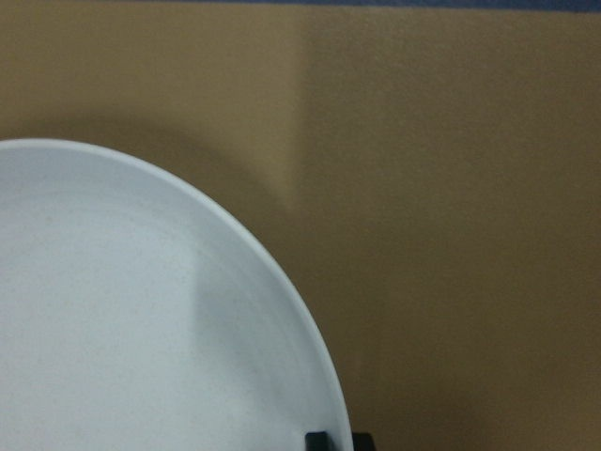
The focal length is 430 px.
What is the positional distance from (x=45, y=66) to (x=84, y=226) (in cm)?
7.0

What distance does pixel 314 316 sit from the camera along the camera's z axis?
16.5 centimetres

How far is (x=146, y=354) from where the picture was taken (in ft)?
0.542

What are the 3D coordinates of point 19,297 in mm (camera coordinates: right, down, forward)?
(-109, 28, 167)

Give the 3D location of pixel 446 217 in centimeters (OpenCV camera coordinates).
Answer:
(5.2, -0.2, 15.6)

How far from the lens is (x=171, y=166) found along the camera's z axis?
0.169 metres

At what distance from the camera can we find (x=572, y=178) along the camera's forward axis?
5.89 inches

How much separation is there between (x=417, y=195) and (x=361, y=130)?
0.103ft

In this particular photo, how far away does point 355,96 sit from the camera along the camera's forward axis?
158 mm

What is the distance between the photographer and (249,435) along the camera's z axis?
0.159m

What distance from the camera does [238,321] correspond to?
0.518 feet

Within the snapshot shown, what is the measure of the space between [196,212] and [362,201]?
2.34 inches

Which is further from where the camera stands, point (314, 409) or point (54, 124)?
point (54, 124)

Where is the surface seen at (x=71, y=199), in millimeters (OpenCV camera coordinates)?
(-83, -9, 156)

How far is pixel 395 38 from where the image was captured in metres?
0.155

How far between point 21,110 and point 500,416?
0.220 metres

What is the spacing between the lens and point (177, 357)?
164mm

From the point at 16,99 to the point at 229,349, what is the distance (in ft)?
0.438

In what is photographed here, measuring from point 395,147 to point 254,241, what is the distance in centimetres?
6.1

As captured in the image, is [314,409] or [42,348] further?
[42,348]
